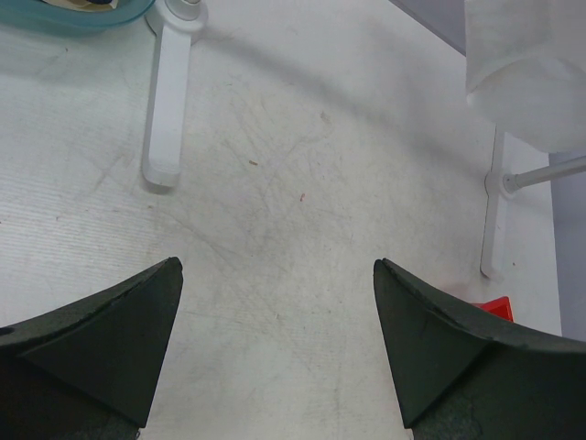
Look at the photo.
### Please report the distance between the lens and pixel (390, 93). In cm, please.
54.7 centimetres.

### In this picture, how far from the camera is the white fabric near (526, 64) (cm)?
33.4 centimetres.

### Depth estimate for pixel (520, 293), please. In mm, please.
652 millimetres.

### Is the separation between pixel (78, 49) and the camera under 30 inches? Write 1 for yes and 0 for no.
1

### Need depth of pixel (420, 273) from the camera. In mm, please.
520 millimetres.

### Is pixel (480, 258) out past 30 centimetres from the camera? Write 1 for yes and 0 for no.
1

